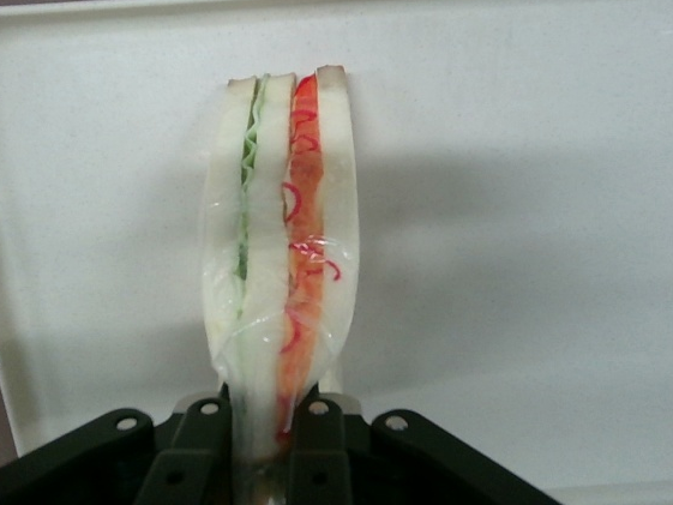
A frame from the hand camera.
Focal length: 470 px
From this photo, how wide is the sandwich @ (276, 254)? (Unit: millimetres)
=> Best guess: 47 millimetres.
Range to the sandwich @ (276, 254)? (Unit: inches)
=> Roughly 5.3 inches from the viewpoint.
